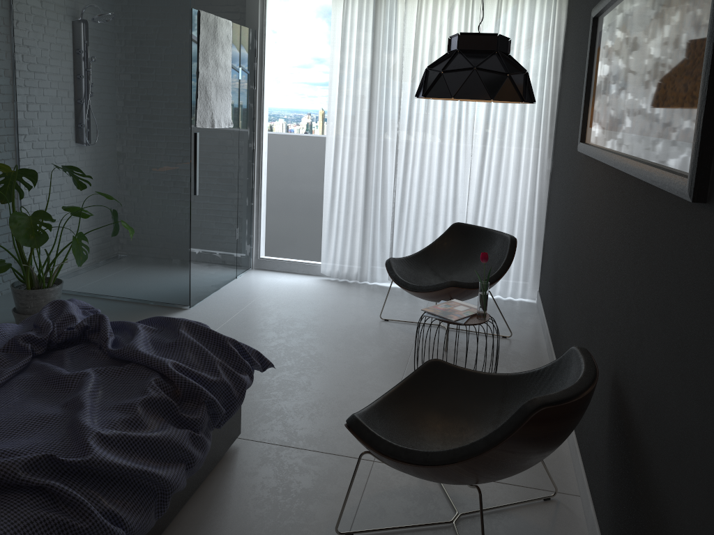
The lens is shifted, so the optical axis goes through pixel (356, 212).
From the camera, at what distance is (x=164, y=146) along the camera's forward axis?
431 centimetres

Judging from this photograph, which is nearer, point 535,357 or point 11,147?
point 535,357

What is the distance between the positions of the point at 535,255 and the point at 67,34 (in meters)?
3.90

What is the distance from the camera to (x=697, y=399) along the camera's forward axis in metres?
1.34

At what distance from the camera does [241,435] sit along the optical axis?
2.82 metres

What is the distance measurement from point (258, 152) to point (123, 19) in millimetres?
1619

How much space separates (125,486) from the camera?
67.3 inches

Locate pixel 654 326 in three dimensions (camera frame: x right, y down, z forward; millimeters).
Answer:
(824, 316, 1706)

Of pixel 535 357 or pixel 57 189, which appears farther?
pixel 57 189

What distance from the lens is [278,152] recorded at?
215 inches

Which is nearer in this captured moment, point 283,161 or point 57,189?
point 57,189

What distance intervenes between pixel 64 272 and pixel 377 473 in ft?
10.3

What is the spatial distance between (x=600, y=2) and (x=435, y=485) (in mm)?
2276

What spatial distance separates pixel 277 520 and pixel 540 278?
11.0 feet

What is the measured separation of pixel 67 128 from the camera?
4450 mm

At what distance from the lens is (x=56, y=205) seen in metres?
4.57

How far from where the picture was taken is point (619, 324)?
2.12 m

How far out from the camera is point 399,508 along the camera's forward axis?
236 cm

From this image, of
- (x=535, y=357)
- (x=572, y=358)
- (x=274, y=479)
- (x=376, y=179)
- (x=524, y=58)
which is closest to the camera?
(x=572, y=358)

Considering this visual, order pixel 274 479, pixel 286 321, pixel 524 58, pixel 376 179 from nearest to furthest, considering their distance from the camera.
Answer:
pixel 274 479 → pixel 286 321 → pixel 524 58 → pixel 376 179

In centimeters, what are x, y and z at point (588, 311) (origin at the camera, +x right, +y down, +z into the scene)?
(102, 43, 272)

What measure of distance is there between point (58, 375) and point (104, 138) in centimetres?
269

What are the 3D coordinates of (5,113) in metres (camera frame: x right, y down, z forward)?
(-2.53, -0.71, 4.43)
